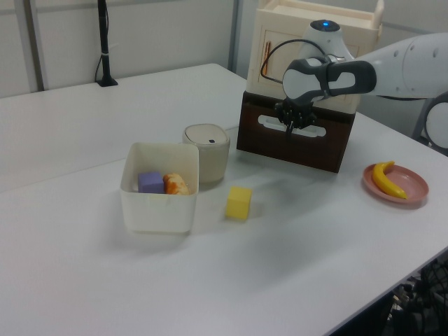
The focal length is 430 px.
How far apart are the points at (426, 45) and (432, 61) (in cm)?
3.6
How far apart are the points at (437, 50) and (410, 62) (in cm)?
4.8
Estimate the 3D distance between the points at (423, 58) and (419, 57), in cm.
0.9
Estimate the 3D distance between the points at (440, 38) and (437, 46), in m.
0.02
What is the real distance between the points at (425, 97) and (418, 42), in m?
0.10
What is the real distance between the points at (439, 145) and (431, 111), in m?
0.05
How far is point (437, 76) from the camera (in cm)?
67.8
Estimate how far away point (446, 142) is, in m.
0.62
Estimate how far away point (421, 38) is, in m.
0.72
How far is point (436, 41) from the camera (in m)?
0.69
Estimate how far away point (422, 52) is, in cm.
69.7
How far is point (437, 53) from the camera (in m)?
0.67
